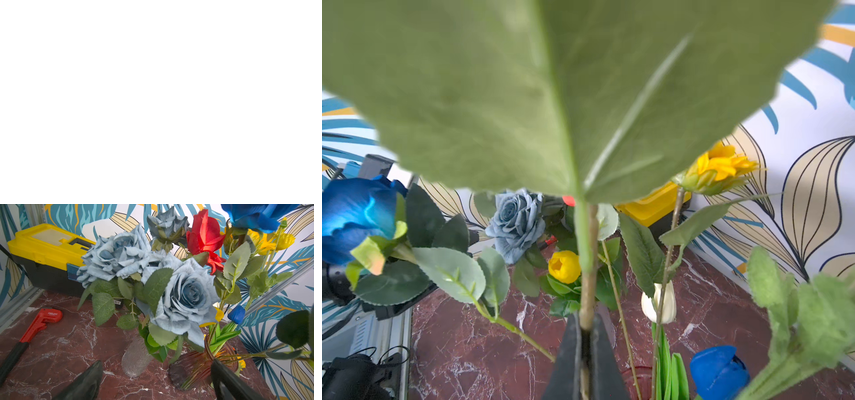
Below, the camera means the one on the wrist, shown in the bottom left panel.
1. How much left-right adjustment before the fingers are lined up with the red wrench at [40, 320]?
That's 35.4 cm to the left.
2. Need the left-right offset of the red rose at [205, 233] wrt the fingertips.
Just about 6.7 cm to the right.
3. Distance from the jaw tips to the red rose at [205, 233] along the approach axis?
11.1 cm or so.
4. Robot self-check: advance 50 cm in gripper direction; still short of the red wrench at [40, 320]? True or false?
False
